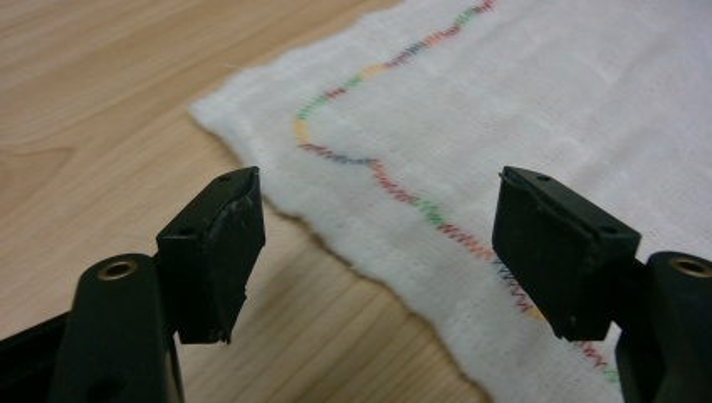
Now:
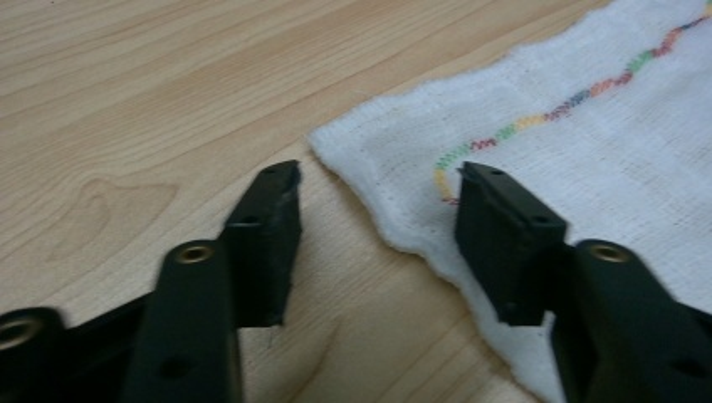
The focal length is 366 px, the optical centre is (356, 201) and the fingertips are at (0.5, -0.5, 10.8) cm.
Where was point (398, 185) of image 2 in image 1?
[265, 137]
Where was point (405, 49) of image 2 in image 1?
[272, 25]
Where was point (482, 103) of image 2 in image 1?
[335, 61]
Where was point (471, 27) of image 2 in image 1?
[327, 2]
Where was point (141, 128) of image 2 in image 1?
[37, 105]
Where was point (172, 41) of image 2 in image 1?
[63, 31]
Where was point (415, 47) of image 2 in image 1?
[280, 23]
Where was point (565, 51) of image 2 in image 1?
[404, 13]
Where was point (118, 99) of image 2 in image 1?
[14, 83]
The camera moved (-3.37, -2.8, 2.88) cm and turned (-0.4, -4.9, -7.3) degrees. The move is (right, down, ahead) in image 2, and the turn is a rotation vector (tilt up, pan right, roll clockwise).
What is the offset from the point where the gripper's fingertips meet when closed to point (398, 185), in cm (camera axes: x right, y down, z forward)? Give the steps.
Match in image 1: (265, 137)
Lens distortion: small
Without the rotation = (265, 137) rotated by (0.4, 4.9, 7.3) degrees = (306, 127)
Disparity in x = 306 - 398 = -92 px
Pixels from centre = 306 - 356 = -50 px
Depth = (focal length × move right - pixels from centre × move ahead) / disparity = (366 × (-3.37) - (-50) × 2.88) / (-92) = (-1233.42 - (-144)) / (-92) = -1089.42 / (-92) = 11.8 cm
Right of the camera = (x - centre x) × depth / focal length = (398 - 356) × 11.8 / 366 = 1.4 cm
Down from the camera = (y - centre y) × depth / focal length = (185 - 201) × 11.8 / 366 = -0.5 cm
From the fingertips = (right, down, depth) - fingertips = (1.4, -0.5, 11.8) - (0.5, -0.5, 10.8) = (0.9, 0.0, 1.0) cm
Between the fingers? maybe
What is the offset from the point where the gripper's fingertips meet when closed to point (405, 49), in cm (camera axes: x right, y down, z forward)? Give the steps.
Match in image 1: (272, 25)
Lens distortion: small
Without the rotation = (272, 25) rotated by (0.4, 4.9, 7.3) degrees = (327, 17)
Disparity in x = 327 - 405 = -78 px
Pixels from centre = 327 - 356 = -29 px
Depth = (focal length × move right - pixels from centre × move ahead) / disparity = (366 × (-3.37) - (-29) × 2.88) / (-78) = (-1233.42 - (-83.52)) / (-78) = -1149.9 / (-78) = 14.7 cm
Right of the camera = (x - centre x) × depth / focal length = (405 - 356) × 14.7 / 366 = 2.0 cm
Down from the camera = (y - centre y) × depth / focal length = (49 - 201) × 14.7 / 366 = -6.1 cm
From the fingertips = (right, down, depth) - fingertips = (2.0, -6.1, 14.7) - (0.5, -0.5, 10.8) = (1.5, -5.6, 3.9) cm
Between the fingers? no
